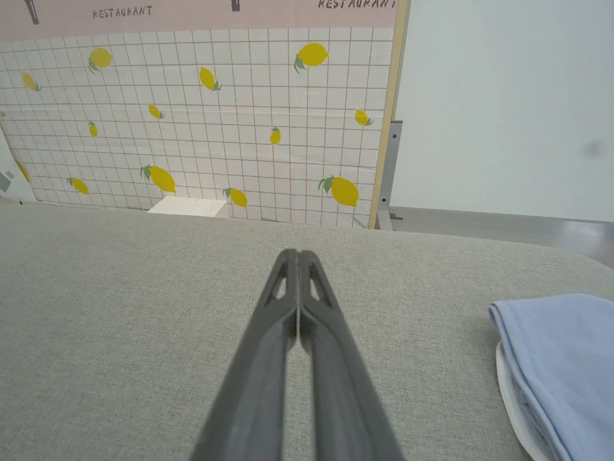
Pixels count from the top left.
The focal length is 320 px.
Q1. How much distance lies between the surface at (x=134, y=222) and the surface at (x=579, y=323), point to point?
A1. 20.3 inches

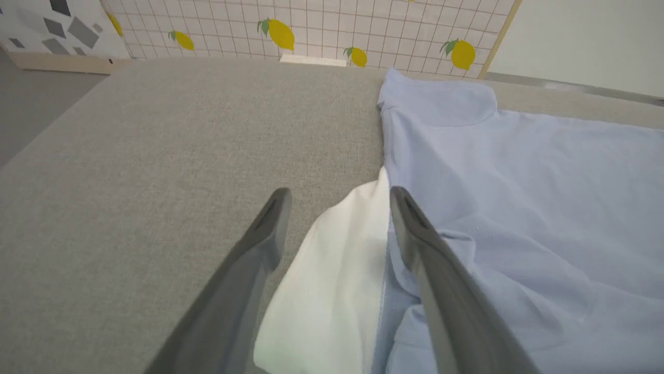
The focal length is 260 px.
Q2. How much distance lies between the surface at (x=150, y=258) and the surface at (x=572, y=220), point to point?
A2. 13.2 inches

